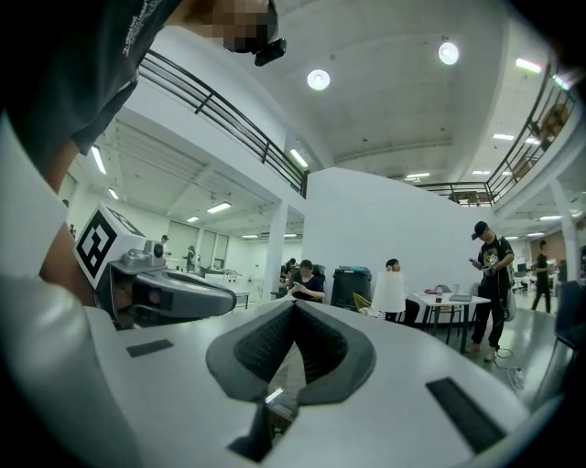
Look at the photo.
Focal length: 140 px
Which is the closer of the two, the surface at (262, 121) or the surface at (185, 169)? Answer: surface at (185, 169)
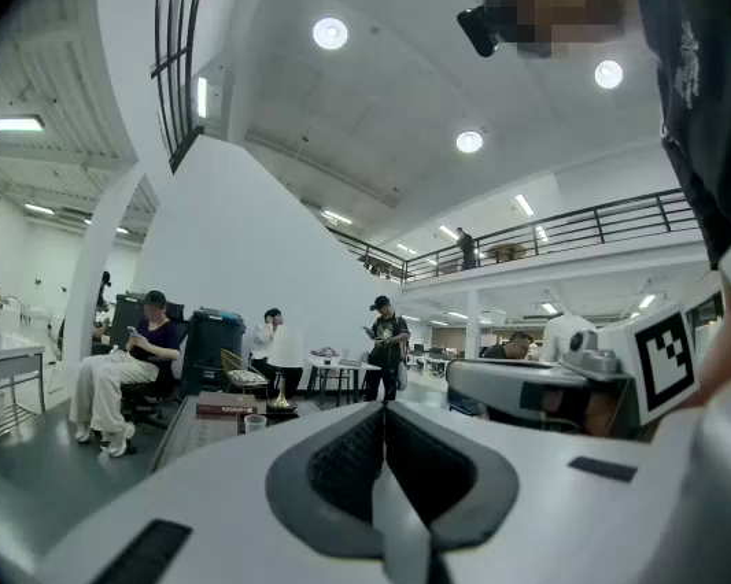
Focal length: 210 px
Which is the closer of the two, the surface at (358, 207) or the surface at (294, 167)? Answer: surface at (294, 167)
